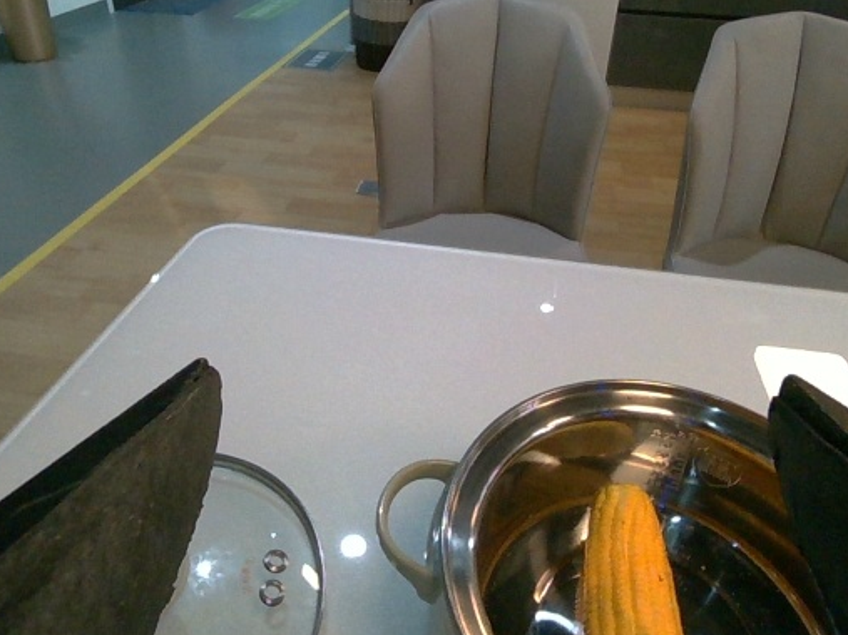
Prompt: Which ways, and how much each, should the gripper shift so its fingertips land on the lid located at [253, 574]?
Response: Left 13.1 cm, down 35.3 cm, forward 20.7 cm.

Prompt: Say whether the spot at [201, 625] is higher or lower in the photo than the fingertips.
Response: Lower.

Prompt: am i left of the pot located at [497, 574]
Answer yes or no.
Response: Yes.

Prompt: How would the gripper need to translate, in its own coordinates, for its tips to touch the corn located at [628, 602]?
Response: Right 7.8 cm, down 21.1 cm, forward 9.8 cm.

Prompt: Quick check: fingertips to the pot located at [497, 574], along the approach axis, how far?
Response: 16.7 cm.

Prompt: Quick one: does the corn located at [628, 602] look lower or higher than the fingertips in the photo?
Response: Lower.

